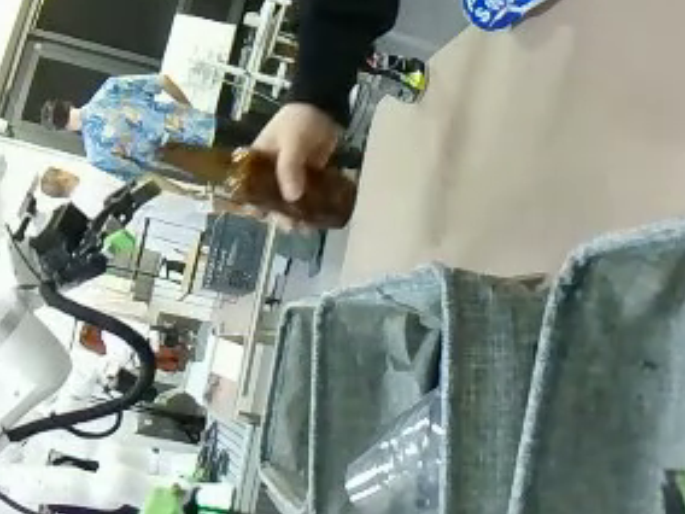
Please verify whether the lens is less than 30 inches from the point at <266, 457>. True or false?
false
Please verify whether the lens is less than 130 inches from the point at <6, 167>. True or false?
false
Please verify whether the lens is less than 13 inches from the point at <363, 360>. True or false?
false
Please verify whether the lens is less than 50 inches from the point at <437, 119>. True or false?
true
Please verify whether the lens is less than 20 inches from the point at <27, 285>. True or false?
false
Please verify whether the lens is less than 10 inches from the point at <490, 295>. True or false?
false
